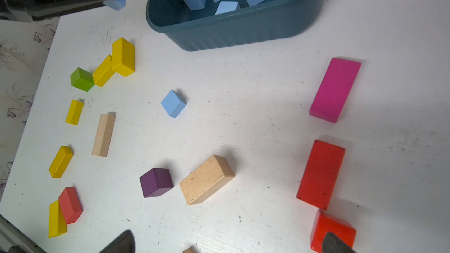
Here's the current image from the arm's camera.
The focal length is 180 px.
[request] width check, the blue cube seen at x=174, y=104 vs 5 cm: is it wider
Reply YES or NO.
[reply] NO
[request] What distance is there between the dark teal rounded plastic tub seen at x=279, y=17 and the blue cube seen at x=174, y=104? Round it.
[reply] 18 cm
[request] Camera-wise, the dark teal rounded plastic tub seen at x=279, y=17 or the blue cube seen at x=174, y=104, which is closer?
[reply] the dark teal rounded plastic tub
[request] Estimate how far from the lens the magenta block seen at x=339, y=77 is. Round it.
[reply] 19 cm
